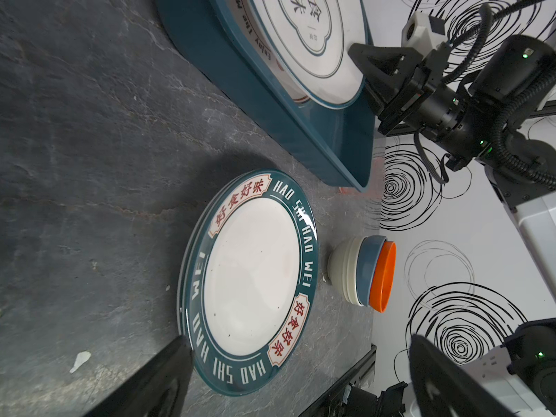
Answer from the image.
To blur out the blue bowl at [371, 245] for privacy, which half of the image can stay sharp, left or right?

left

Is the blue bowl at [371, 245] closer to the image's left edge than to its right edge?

no

